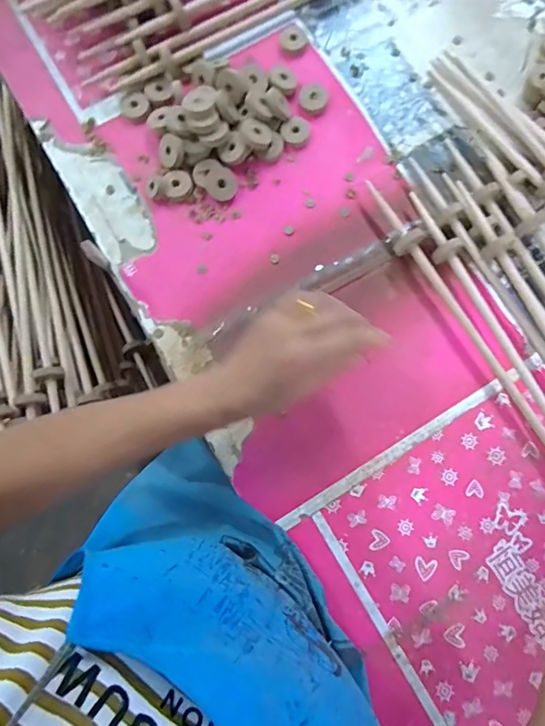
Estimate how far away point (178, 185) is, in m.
0.49
